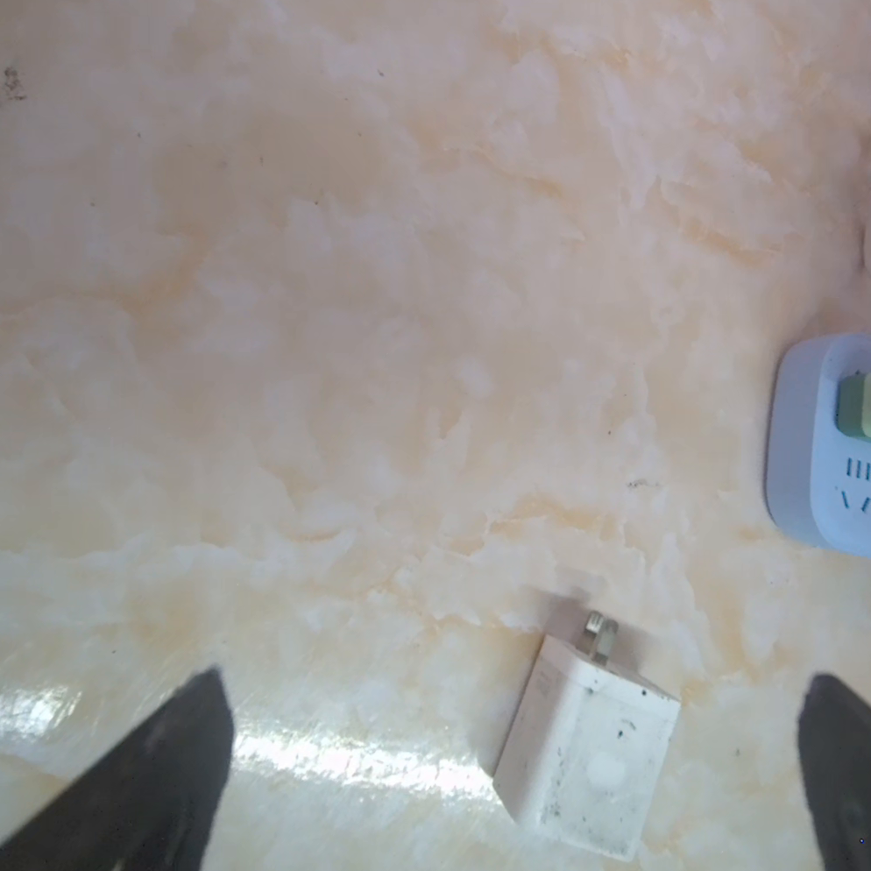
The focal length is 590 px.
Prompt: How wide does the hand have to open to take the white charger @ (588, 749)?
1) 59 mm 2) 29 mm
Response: 1

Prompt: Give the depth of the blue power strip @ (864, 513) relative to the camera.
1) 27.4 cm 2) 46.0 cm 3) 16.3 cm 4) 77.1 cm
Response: 1

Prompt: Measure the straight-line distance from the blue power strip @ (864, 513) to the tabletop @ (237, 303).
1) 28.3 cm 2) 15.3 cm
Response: 1

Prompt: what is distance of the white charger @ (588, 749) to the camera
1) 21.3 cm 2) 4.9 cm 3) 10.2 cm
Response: 1

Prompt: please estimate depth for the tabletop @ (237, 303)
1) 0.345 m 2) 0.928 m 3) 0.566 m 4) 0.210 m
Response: 4

